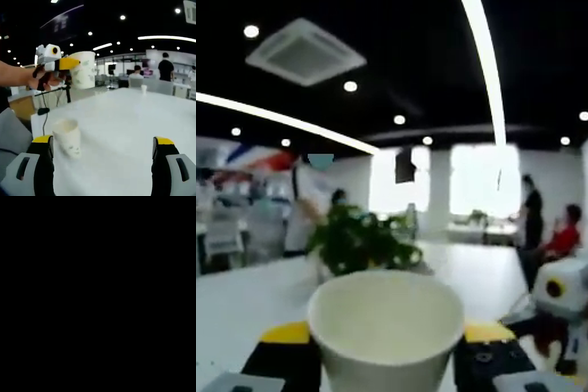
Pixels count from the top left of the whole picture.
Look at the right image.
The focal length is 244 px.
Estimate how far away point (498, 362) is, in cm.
6.2
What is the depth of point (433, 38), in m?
2.040
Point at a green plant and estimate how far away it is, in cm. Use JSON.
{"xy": [358, 237], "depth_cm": 71.7}
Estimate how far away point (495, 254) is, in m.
1.486
